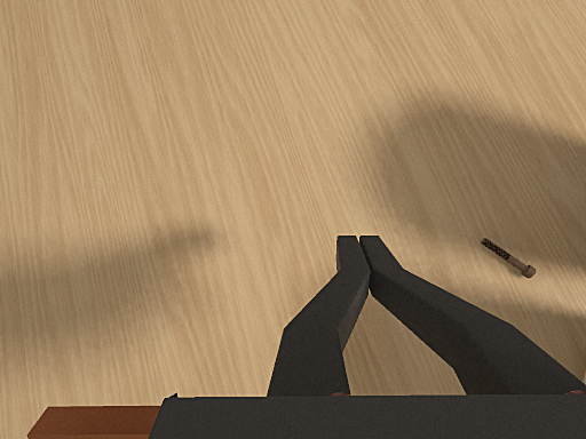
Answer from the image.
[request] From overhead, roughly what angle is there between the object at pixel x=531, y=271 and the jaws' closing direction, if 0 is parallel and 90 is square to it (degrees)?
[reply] 39
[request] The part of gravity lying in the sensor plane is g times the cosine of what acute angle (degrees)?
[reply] 75
